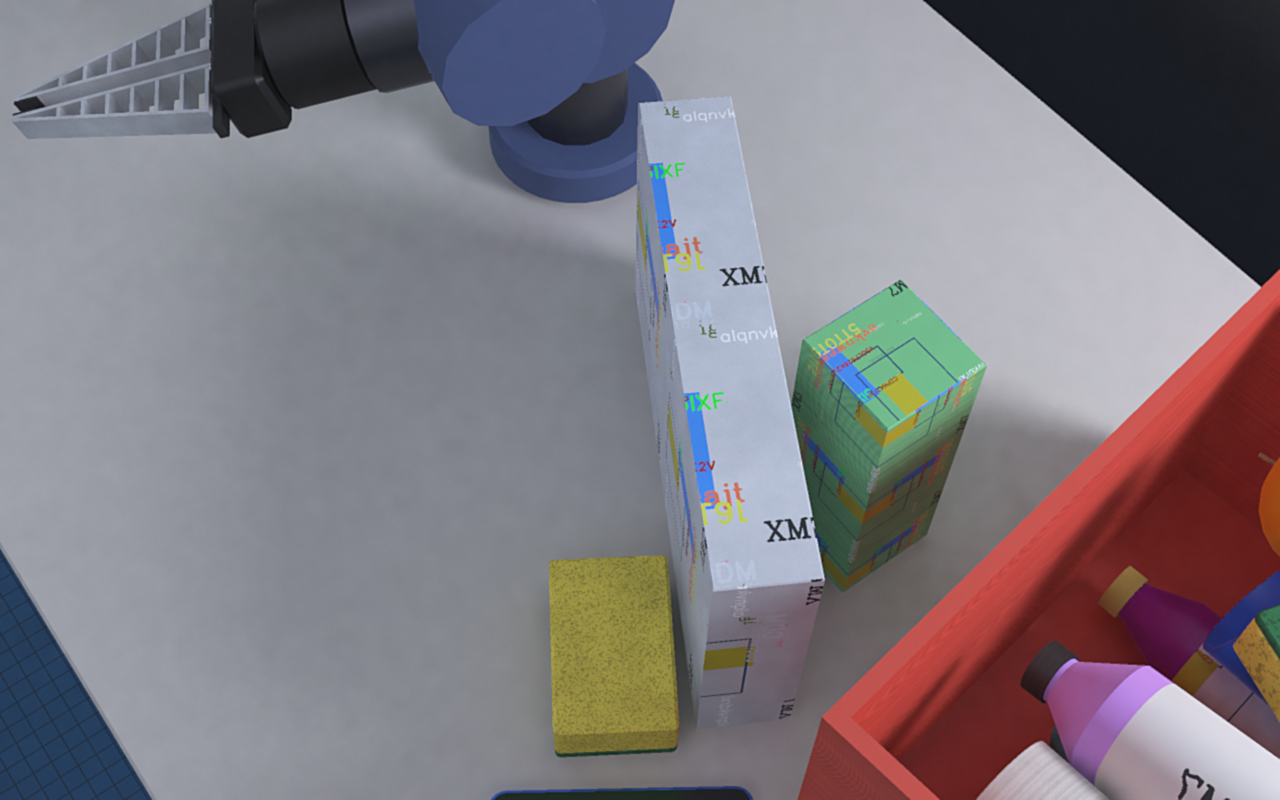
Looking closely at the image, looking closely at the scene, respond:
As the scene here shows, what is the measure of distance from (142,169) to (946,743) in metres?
0.692

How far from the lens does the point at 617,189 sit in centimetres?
113.8

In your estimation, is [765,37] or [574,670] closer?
[574,670]

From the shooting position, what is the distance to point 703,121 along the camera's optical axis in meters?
0.937

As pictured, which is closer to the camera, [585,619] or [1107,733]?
[1107,733]

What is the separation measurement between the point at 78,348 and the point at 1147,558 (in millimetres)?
712

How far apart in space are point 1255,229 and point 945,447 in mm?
524

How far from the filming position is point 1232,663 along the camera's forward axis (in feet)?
2.792

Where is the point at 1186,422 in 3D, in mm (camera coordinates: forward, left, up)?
(893, -306, -13)

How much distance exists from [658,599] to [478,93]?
30.9 cm

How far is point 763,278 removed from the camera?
2.874 ft

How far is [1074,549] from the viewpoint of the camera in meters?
0.892

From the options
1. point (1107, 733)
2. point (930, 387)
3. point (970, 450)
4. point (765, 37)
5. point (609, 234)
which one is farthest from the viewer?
point (765, 37)

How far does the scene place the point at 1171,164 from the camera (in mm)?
1318

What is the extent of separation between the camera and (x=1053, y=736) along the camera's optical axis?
842 millimetres

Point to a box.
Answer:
(879,427)

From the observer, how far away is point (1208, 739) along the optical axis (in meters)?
0.745

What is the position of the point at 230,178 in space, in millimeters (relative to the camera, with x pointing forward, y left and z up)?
(1153, 296, 160)
